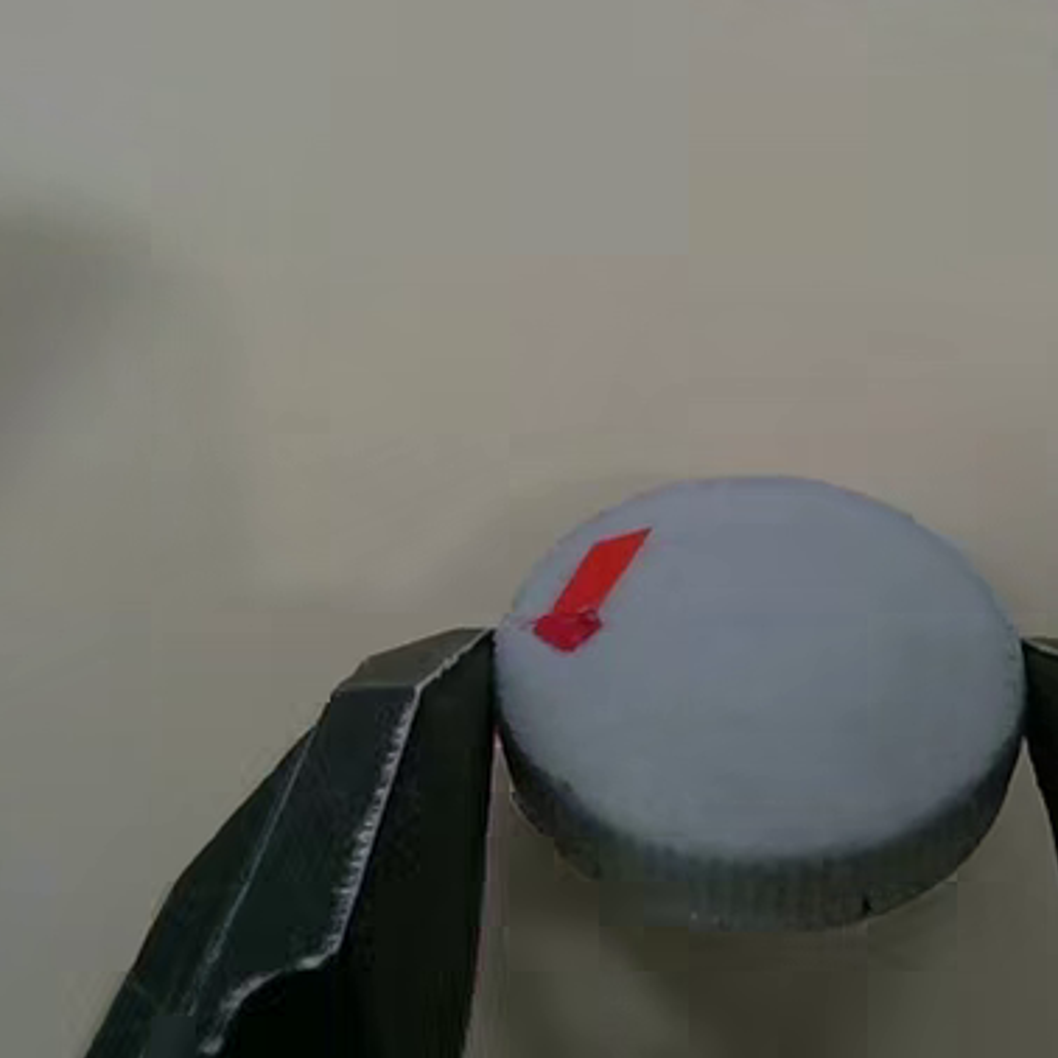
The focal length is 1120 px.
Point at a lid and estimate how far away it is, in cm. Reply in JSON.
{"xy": [762, 695], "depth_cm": 9.0}
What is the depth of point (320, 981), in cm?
5.9
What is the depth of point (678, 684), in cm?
9.1
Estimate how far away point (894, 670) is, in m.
0.092
